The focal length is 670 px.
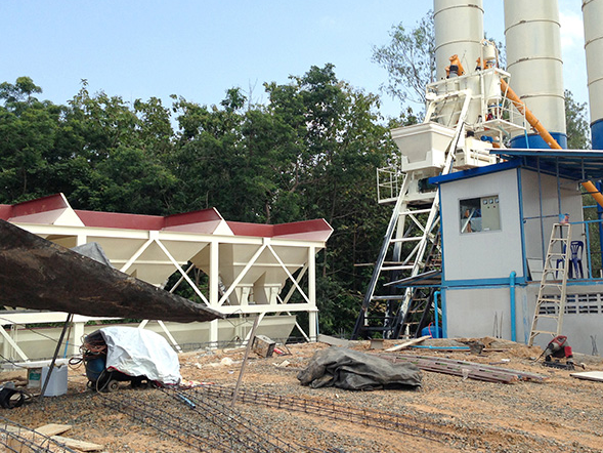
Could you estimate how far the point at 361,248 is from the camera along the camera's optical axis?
32287 mm

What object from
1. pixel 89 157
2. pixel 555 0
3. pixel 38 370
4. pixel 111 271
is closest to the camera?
pixel 111 271

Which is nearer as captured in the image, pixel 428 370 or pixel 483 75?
pixel 428 370

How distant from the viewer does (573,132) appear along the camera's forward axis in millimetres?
41128

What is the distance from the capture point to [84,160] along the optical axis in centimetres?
2891

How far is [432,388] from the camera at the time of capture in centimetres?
1078

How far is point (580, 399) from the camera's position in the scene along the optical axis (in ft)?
32.5

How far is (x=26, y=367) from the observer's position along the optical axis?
12294 mm

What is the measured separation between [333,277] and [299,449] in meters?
23.8

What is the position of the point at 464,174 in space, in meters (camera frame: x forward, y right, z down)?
(17.28, 4.26, -1.35)

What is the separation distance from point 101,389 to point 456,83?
19139 millimetres

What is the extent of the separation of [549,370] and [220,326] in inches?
417

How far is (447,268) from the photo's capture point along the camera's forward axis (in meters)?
17.4

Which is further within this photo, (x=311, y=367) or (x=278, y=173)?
(x=278, y=173)

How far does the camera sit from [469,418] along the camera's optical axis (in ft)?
27.6

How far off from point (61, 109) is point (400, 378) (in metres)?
25.7

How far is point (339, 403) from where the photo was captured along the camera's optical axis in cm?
929

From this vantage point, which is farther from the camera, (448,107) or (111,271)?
(448,107)

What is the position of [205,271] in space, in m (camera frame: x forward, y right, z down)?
(21.00, -2.98, 1.38)

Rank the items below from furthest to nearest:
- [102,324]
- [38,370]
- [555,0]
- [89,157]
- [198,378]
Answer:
[89,157] > [555,0] > [102,324] > [198,378] > [38,370]

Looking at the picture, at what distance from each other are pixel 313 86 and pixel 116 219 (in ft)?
57.1

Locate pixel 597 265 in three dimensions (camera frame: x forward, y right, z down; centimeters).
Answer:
(3712, 1673, 224)

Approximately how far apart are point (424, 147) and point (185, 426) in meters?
17.4
